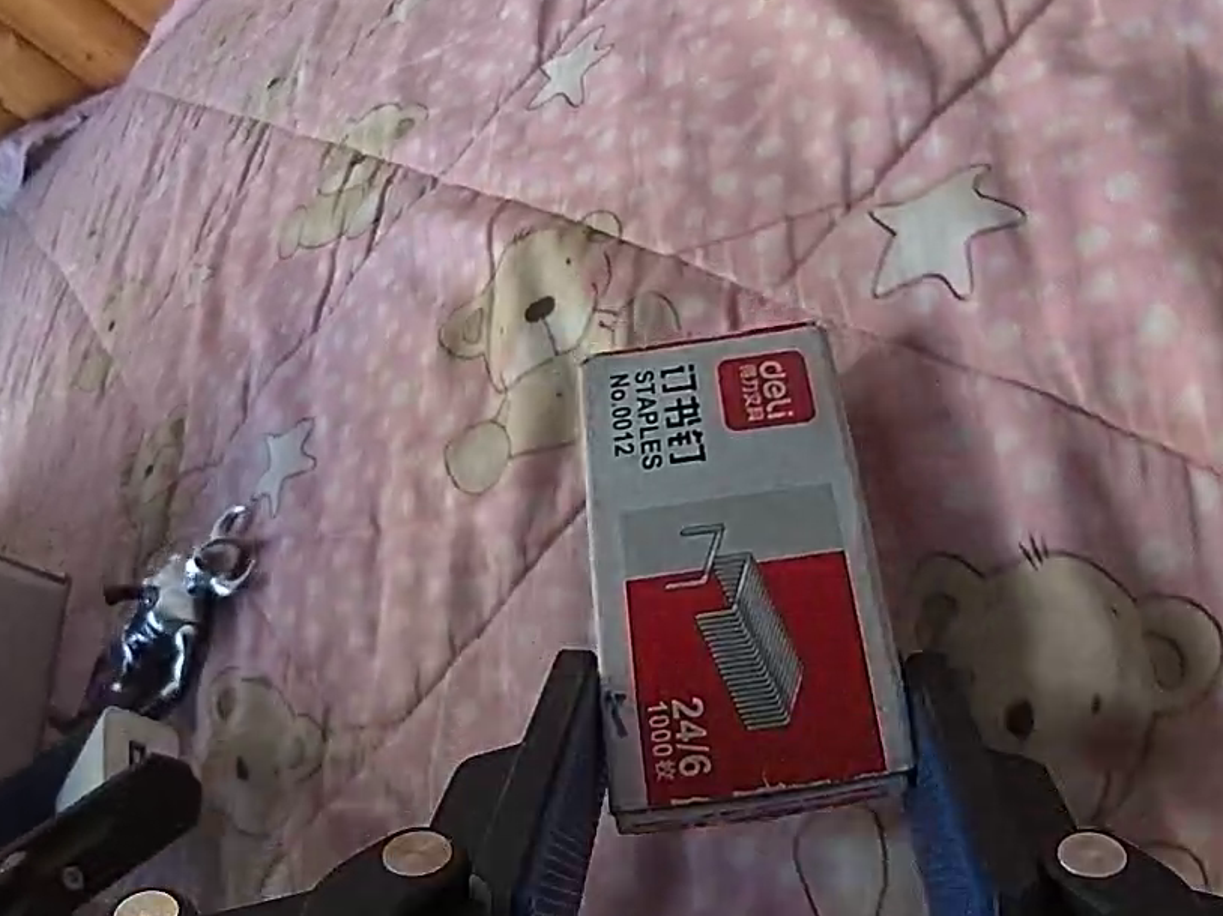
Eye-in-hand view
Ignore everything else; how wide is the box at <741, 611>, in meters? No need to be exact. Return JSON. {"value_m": 0.04}
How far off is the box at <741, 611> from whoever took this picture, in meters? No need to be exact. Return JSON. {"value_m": 0.11}
